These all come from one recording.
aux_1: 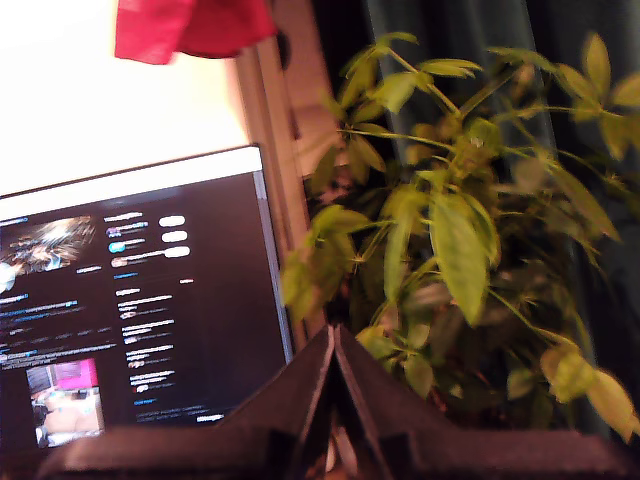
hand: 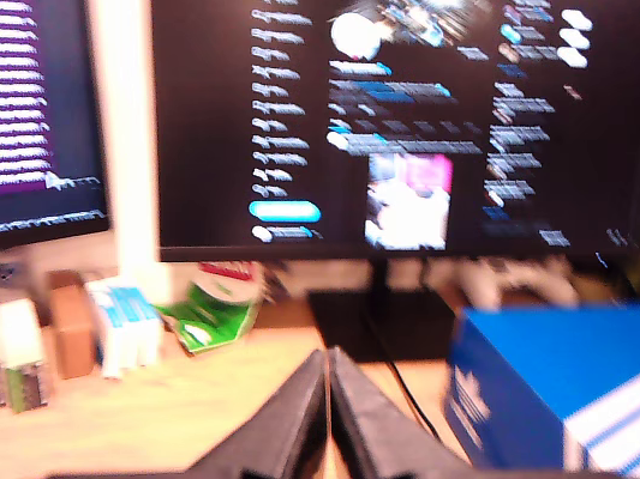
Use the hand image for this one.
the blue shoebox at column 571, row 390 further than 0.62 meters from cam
No.
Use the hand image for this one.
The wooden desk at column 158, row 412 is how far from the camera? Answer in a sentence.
The depth is 0.501 meters.
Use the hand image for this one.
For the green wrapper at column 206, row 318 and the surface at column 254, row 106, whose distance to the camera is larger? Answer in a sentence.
The green wrapper at column 206, row 318 is further.
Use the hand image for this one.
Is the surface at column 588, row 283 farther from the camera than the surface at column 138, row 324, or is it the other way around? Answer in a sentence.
It would be the surface at column 588, row 283.
